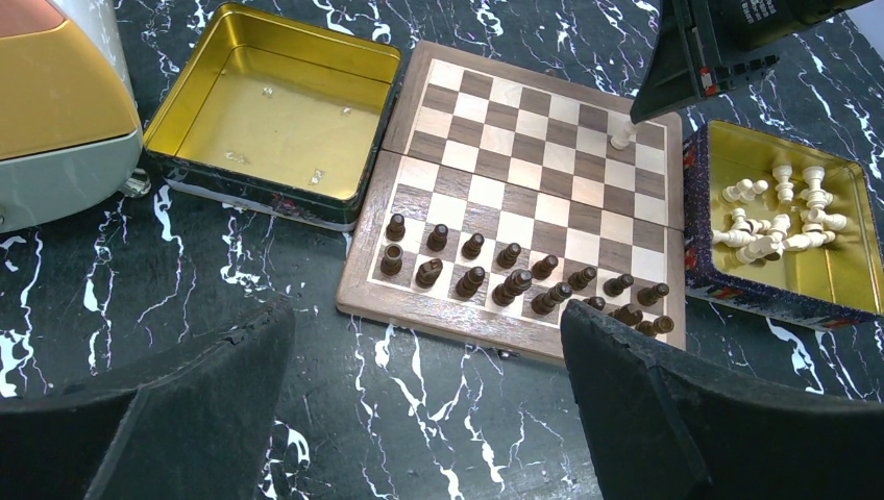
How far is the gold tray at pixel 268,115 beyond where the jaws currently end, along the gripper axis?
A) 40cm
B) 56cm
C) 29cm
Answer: C) 29cm
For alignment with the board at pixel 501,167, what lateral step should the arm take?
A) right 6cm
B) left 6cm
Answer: A) right 6cm
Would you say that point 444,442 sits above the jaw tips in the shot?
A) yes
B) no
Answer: B) no
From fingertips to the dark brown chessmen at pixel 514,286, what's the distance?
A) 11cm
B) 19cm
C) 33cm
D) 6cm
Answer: B) 19cm
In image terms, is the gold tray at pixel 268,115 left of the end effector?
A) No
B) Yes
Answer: B) Yes
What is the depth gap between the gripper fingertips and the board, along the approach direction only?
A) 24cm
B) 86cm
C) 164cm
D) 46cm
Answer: A) 24cm
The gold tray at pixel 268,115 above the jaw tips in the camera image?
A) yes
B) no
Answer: A) yes
